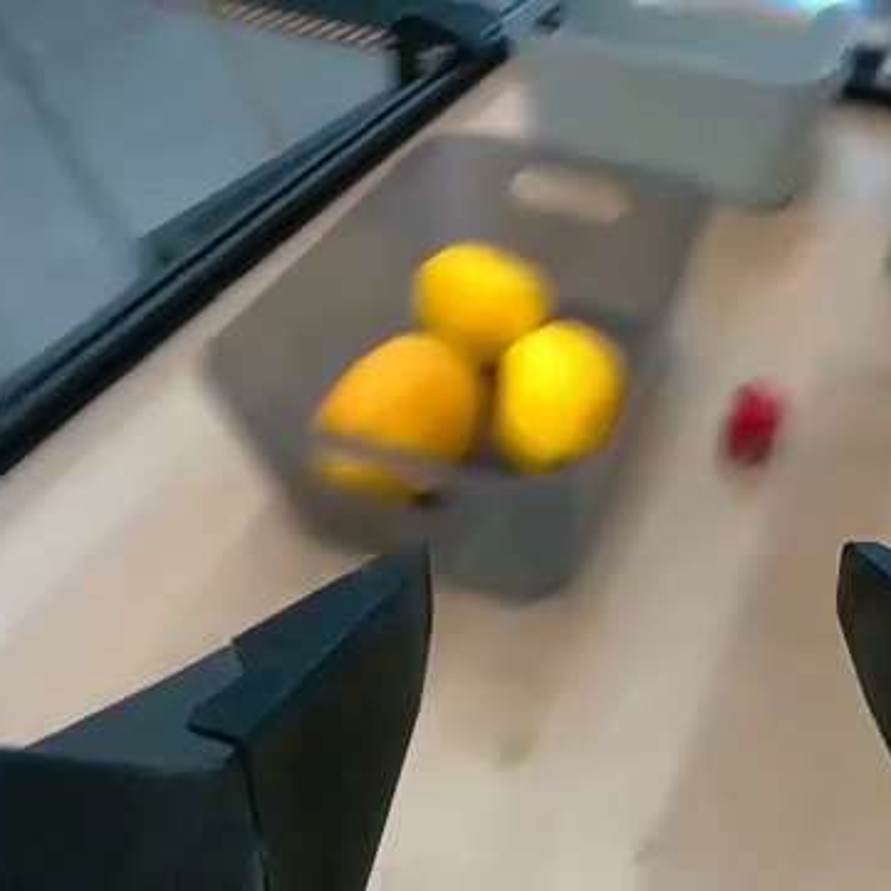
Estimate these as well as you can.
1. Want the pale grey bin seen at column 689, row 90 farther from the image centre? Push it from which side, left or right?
left
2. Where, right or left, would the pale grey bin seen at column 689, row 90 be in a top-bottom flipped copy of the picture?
right
